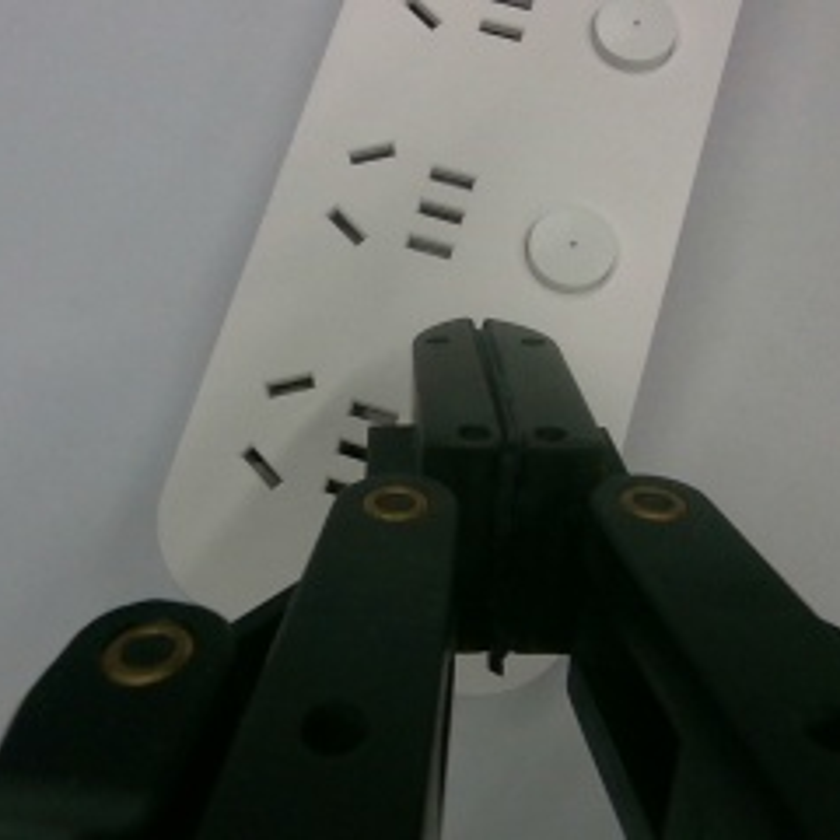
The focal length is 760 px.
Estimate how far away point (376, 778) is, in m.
0.047
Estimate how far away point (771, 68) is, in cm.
16.4
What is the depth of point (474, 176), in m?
0.129
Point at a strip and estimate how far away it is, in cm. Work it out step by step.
Pixel: (453, 194)
Endpoints: (256, 232), (645, 362)
Apparent size = √((645 − 256)² + (362 − 232)²) = 410 px
True size ≈ 6.8 cm
Depth = focal length × true size ÷ apparent size = 760 × 6.8 ÷ 410 = 12.6 cm
